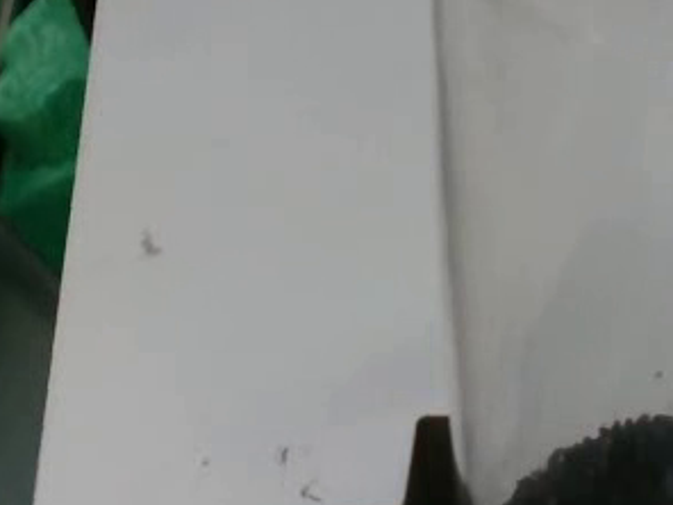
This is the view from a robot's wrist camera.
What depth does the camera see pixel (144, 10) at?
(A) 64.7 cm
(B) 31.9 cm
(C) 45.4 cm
(A) 64.7 cm

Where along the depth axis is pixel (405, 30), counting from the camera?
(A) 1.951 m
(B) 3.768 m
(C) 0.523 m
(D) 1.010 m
(C) 0.523 m

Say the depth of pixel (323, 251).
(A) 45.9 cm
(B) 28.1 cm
(A) 45.9 cm

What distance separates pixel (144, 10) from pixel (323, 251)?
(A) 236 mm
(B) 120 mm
(A) 236 mm

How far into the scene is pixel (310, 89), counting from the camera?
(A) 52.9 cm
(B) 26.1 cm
(A) 52.9 cm

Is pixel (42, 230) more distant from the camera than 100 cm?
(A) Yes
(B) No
(B) No

